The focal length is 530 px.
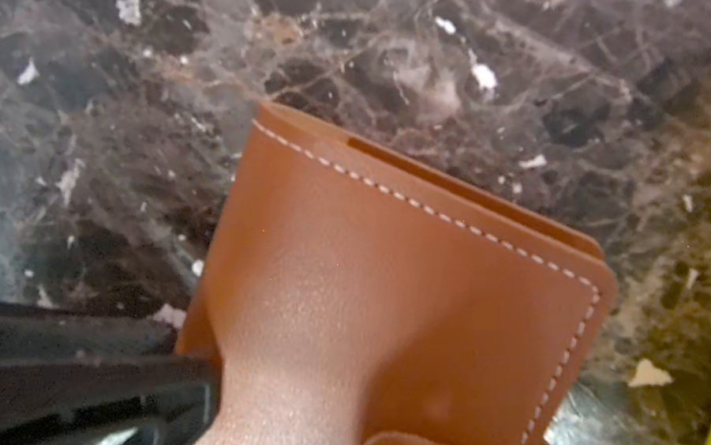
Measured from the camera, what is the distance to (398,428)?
10.5cm

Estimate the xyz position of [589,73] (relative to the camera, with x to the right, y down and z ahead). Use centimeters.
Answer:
(4.8, -2.9, 10.6)

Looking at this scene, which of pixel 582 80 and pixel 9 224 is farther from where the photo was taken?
pixel 9 224

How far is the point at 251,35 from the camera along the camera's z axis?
115mm

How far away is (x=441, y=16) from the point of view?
0.357 feet

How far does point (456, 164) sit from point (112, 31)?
83mm

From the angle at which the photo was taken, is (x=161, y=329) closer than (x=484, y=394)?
No

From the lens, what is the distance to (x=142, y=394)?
0.315 ft

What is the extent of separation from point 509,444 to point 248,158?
71mm

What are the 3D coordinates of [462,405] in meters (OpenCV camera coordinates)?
(0.020, 0.032, 0.102)

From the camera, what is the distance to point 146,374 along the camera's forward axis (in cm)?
9.8

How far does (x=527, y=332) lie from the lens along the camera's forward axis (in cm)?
9.7

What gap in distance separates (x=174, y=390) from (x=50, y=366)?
0.072 feet

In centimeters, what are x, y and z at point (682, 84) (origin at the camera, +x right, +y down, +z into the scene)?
(6.6, -2.6, 10.4)

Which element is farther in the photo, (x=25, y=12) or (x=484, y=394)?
(x=25, y=12)

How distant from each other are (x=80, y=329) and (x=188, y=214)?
0.103ft

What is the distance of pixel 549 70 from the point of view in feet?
0.353

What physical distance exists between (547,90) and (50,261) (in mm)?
122

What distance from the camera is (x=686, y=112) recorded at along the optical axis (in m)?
0.105

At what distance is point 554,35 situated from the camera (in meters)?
0.106

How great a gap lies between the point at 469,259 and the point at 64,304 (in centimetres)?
10.1
